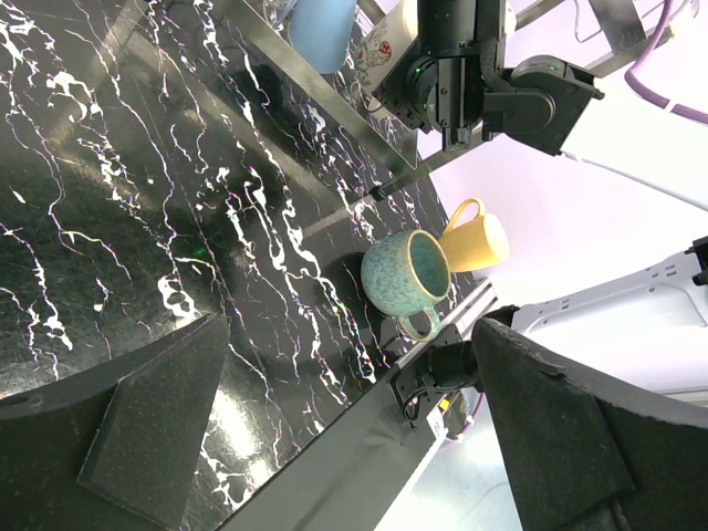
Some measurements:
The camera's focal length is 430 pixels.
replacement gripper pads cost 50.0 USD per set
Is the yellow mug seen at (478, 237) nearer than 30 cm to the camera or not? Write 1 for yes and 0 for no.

0

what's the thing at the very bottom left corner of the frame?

It's a dark gripper finger.

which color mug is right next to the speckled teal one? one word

Yellow

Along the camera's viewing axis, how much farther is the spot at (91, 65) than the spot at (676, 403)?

30.1 cm

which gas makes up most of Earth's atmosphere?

Nitrogen

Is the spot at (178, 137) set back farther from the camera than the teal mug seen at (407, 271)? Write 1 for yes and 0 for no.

0

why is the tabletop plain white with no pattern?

It isn't plain white, it's black with white marble-like veins.

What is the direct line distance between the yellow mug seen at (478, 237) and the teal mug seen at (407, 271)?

21.4 cm

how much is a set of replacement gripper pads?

50.0 USD per set

